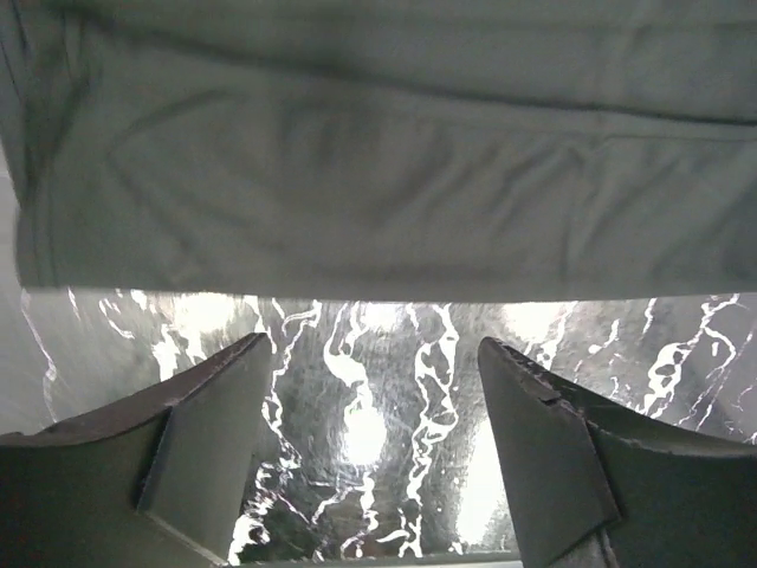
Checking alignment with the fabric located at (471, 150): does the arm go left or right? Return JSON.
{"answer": "right"}
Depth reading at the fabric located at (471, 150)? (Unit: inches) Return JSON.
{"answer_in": 9.0}
